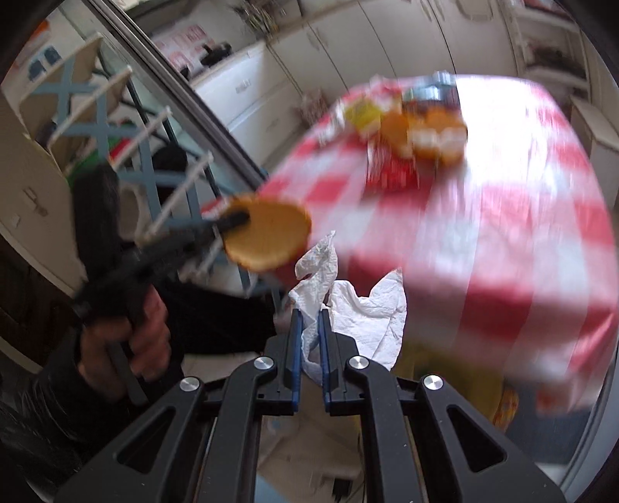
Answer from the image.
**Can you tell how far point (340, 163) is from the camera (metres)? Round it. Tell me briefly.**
The camera is 0.33 m from point (340, 163).

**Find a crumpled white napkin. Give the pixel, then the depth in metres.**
(364, 310), 0.14 m

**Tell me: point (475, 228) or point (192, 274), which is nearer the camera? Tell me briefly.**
It looks like point (475, 228) is nearer.

